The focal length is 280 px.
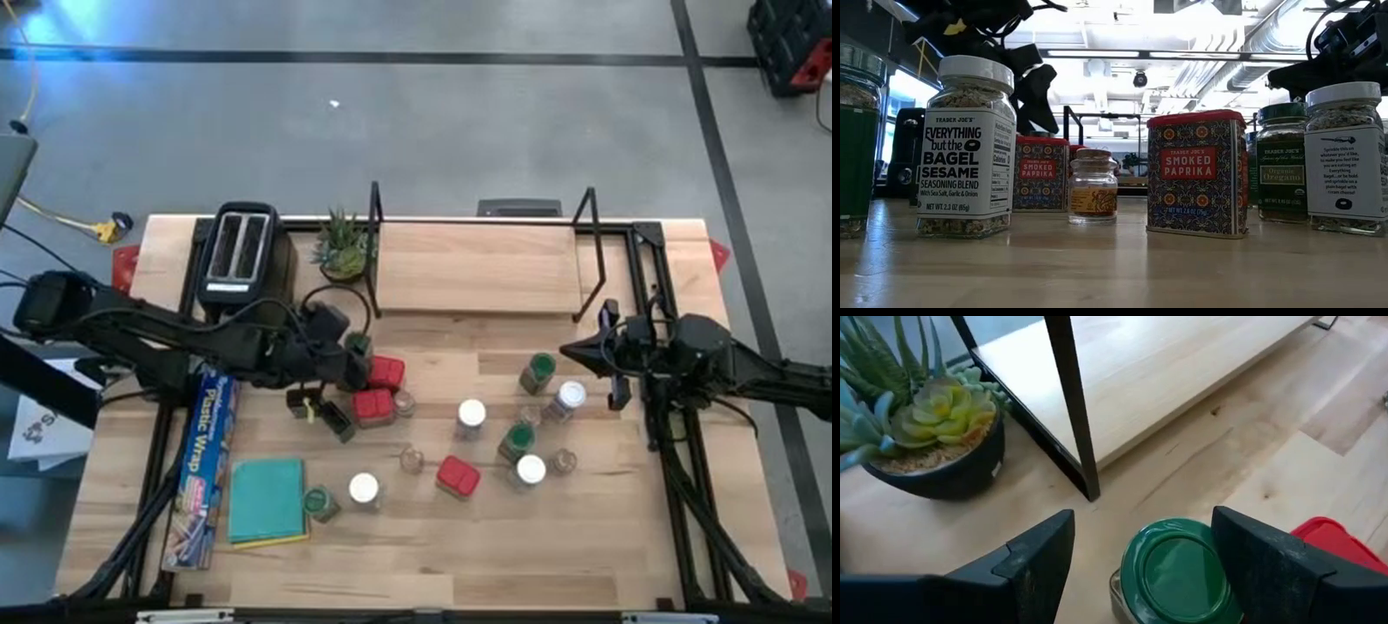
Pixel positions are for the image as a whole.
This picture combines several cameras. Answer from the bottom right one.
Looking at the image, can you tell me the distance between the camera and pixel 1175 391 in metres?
0.241

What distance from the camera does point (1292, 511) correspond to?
226mm

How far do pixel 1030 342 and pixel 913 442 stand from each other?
0.528 feet

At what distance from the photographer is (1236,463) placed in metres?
0.253

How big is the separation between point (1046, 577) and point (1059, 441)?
14.7 centimetres

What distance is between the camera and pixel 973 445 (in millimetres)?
194

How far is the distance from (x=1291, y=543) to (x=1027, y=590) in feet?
0.218

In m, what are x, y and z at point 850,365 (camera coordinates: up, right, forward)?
(0.063, -0.158, 0.170)

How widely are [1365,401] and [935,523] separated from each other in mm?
429

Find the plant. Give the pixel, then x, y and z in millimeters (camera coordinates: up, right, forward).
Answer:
(929, 426), at (29, -119, 182)

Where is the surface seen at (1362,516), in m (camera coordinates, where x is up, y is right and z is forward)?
(-0.037, 0.197, 0.222)

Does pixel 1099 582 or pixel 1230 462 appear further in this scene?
pixel 1230 462

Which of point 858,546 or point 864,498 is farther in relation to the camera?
point 864,498

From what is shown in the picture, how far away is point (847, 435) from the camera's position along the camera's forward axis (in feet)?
0.518

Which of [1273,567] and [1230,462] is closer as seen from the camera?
[1273,567]

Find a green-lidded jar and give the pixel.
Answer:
[1176, 573]

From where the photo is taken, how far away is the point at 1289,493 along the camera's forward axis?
23.4cm

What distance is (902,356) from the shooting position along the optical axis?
19.2 centimetres

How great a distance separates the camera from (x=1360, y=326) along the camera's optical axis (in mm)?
368
